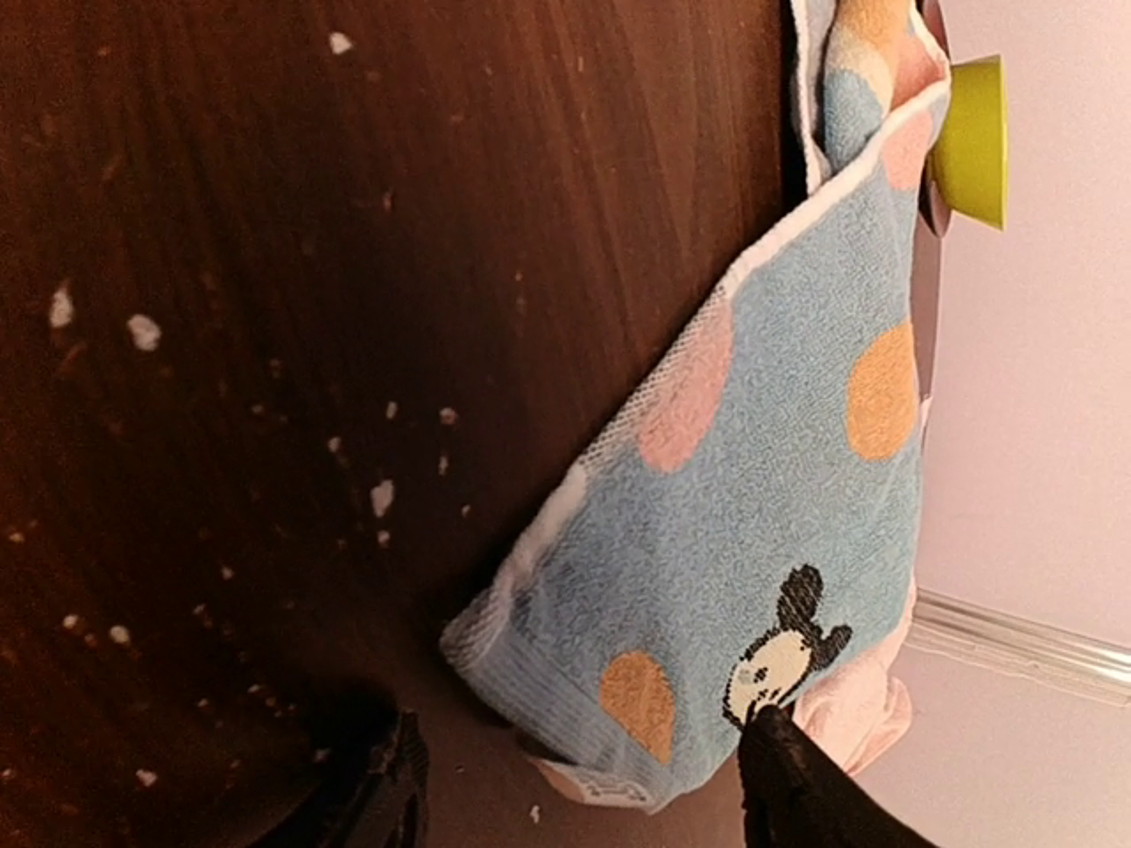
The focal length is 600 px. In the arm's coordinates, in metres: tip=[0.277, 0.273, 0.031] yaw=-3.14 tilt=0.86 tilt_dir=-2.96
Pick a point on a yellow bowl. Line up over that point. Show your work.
Yellow bowl: at (972, 151)
Going straight down, the gripper lands at: (518, 700)
Gap right in the image: about 0.311 m
Gap up in the image: about 0.146 m
Image right, in the arm's axes = (cos(yaw), sin(yaw)) = (cos(-3.14), sin(-3.14)) = (-1.000, -0.002)
Image up, in the arm's axes = (-sin(yaw), cos(yaw)) = (0.002, -1.000)
Move = gap right * image right + gap up * image up = 0.311 * (-1.000, -0.002) + 0.146 * (0.002, -1.000) = (-0.311, -0.147) m
New position = tip + move = (0.277, 0.273) + (-0.311, -0.147) = (-0.034, 0.126) m
Distance to move = sqrt((-0.311)^2 + (-0.147)^2) = 0.344 m
Lined up before the move (within 0.02 m)? 0.344 >= 0.02, so no
